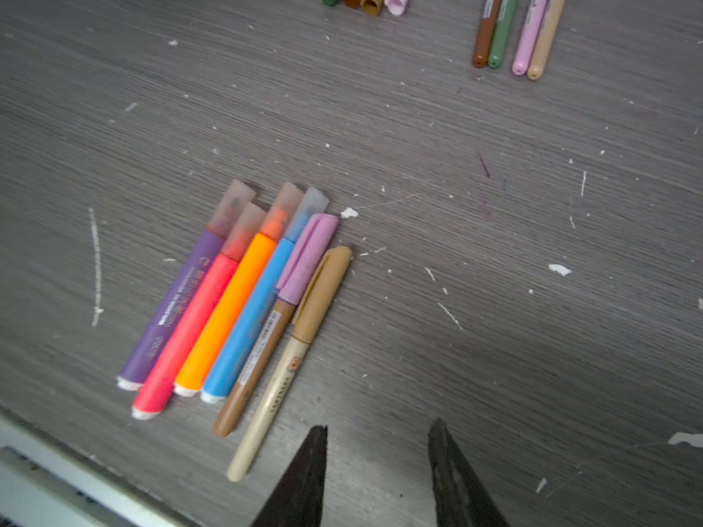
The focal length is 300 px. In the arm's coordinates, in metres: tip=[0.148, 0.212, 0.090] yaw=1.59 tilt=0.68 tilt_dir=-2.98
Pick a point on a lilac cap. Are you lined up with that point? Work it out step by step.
Lilac cap: at (314, 241)
Going straight down, the gripper lands at: (395, 391)
Offset right in the picture: about -0.047 m
Offset up in the picture: about 0.084 m
Picture right, in the arm's axes = (cos(yaw), sin(yaw)) = (cos(1.59), sin(1.59)) = (-0.019, 1.000)
Picture up, in the arm's axes = (-sin(yaw), cos(yaw)) = (-1.000, -0.019)
Move = offset right * picture right + offset up * picture up = -0.047 * (-0.019, 1.000) + 0.084 * (-1.000, -0.019) = (-0.083, -0.049) m
Target = tip + move = (0.148, 0.212) + (-0.083, -0.049) = (0.065, 0.163) m
Length of the move = sqrt((-0.083)^2 + (-0.049)^2) = 0.096 m
Lined up (within 0.02 m)? 0.096 >= 0.02, so no
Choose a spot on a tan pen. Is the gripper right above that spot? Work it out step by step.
Tan pen: at (329, 275)
Going straight down, the gripper lands at: (395, 391)
Offset right in the picture: about -0.038 m
Offset up in the picture: about 0.064 m
Picture right, in the arm's axes = (cos(yaw), sin(yaw)) = (cos(1.59), sin(1.59)) = (-0.019, 1.000)
Picture up, in the arm's axes = (-sin(yaw), cos(yaw)) = (-1.000, -0.019)
Move = offset right * picture right + offset up * picture up = -0.038 * (-0.019, 1.000) + 0.064 * (-1.000, -0.019) = (-0.063, -0.039) m
Target = tip + move = (0.148, 0.212) + (-0.063, -0.039) = (0.085, 0.173) m
Length of the move = sqrt((-0.063)^2 + (-0.039)^2) = 0.074 m
Lined up (within 0.02 m)? 0.074 >= 0.02, so no
